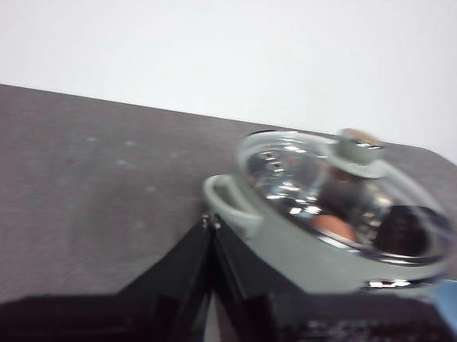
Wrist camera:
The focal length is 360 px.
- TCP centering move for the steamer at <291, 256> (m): right by 0.070 and down by 0.119
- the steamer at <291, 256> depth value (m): 0.308
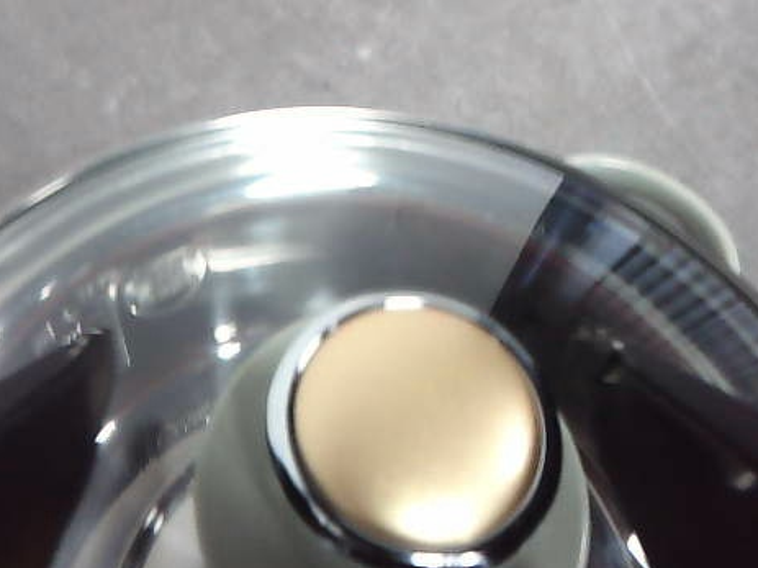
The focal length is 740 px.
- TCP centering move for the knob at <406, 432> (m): right by 0.010 and down by 0.003
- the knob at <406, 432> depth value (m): 0.115
